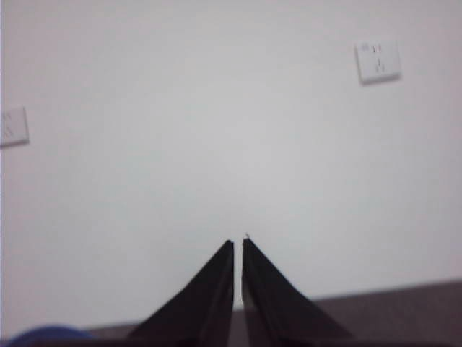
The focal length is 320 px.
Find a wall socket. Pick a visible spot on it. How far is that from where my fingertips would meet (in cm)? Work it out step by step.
Where the fingertips would meet: at (239, 250), depth ≈ 12.3 cm
Wall socket: at (377, 57), depth ≈ 72.4 cm
Forward = object depth - fingertip depth = 72.4 - 12.3 = 60.1 cm
Right of the fingertips ≈ 31.1 cm
Down from the fingertips ≈ -28.4 cm
Total distance = √(forward² + right² + down²) = √(60.1² + 31.1² + (-28.4)²) = 73.4 cm
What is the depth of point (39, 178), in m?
0.77
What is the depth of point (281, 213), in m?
0.73
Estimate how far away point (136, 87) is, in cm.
75.9
